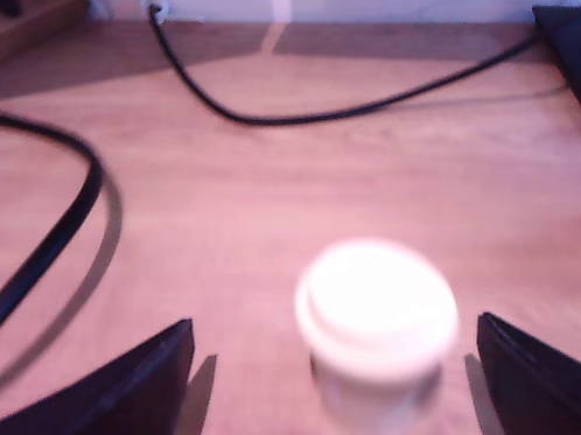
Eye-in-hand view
Range to the table at (285,198)?
The table at (285,198) sits 218 mm from the camera.

Is the distance from the camera to the surface at (566,225) greater than the distance to the surface at (511,430)? (yes/no)
yes

Say the depth of the surface at (523,196).
By my estimate, the surface at (523,196) is 214 mm from the camera.

Which of the surface at (508,388) or the surface at (6,54) is the shorter distance from the camera?
Between the surface at (508,388) and the surface at (6,54), the one that comes first in depth is the surface at (508,388).

Tell me whether the surface at (180,57) is closer to the camera than the surface at (543,390). (yes/no)
no

Estimate the distance that separates the surface at (566,225) and the table at (285,198).
The Euclidean distance from the surface at (566,225) to the table at (285,198) measures 109 mm.

How far is the surface at (180,57) away from the surface at (508,388)?
A string stretched from the surface at (180,57) to the surface at (508,388) would measure 291 mm.

If you measured straight from the surface at (543,390) to the surface at (511,430) with a ruler, what would you get?
The Euclidean distance from the surface at (543,390) to the surface at (511,430) measures 20 mm.

